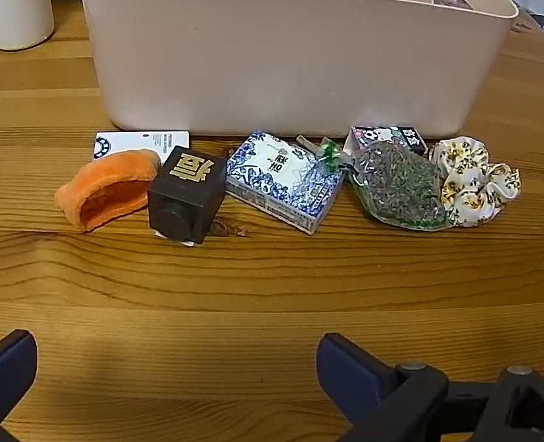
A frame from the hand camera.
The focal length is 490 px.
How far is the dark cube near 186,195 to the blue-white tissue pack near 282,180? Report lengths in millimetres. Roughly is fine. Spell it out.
fifty-nine millimetres
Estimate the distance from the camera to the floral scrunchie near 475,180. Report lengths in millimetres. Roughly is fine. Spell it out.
three hundred six millimetres
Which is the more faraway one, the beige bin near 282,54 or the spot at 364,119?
the spot at 364,119
